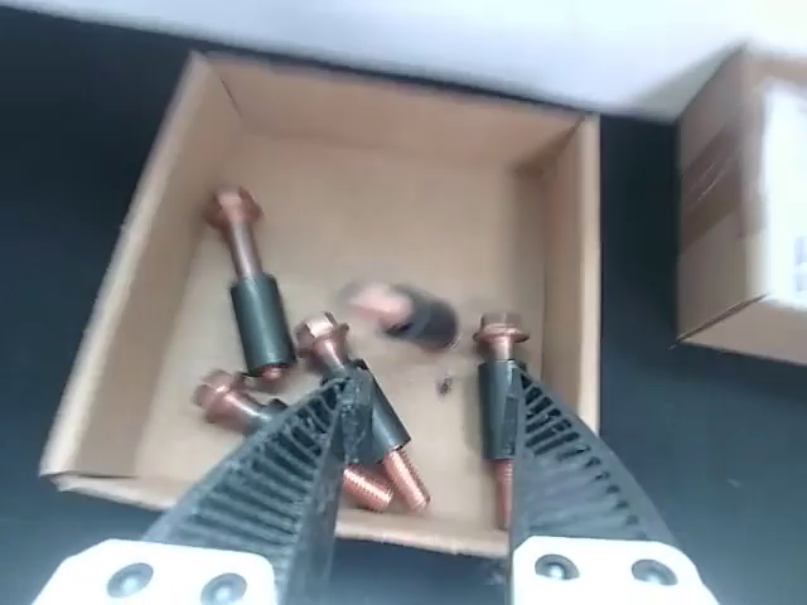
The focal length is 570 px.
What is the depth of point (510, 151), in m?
0.242
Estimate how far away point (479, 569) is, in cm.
20.4
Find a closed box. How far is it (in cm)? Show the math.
Location: (739, 214)
Edges: (742, 48), (742, 352)
Apparent span = 352 - 48 = 304 px
Physical span: about 11.8 cm
Distance = focal length * physical span / apparent span = 570 * 11.8 / 304 = 22.1 cm
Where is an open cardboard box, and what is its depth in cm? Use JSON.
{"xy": [151, 289], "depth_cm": 20.6}
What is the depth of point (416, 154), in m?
0.251
